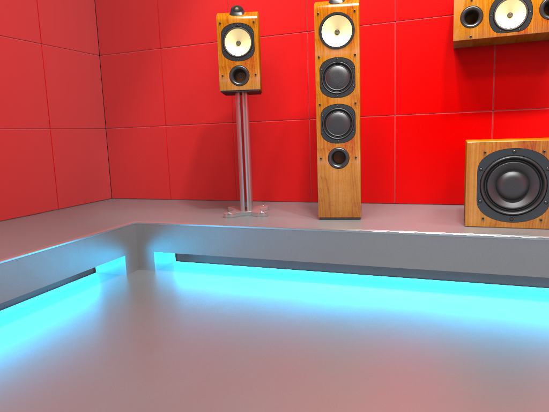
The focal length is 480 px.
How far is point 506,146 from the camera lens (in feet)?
6.34

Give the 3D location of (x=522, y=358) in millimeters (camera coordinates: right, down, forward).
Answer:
(723, 443, 1385)

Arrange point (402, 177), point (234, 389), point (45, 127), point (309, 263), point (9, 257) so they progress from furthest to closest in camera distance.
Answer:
point (45, 127) → point (402, 177) → point (309, 263) → point (9, 257) → point (234, 389)

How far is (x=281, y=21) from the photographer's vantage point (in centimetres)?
280

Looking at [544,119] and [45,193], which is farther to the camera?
[45,193]

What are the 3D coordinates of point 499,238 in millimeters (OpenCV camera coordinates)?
(864, 125, 1827)

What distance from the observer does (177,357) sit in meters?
1.47

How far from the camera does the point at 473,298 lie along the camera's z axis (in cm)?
188

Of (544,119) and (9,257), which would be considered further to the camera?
(544,119)

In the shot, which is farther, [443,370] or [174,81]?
[174,81]

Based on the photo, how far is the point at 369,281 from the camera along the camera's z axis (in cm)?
214

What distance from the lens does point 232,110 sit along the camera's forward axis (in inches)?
118

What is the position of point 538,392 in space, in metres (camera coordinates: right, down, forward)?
(0.67, 0.47, 1.20)

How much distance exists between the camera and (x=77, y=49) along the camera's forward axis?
122 inches

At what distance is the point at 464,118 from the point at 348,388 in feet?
5.86

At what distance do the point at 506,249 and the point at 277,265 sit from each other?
106cm

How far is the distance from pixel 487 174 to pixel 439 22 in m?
0.99

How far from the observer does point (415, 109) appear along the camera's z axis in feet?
8.58

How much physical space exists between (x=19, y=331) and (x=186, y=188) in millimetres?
1631

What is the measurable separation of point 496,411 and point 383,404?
26 cm

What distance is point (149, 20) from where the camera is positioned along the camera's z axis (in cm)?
311

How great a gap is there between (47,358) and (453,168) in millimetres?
2123

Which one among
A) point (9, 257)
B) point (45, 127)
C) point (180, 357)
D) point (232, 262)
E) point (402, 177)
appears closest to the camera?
point (180, 357)
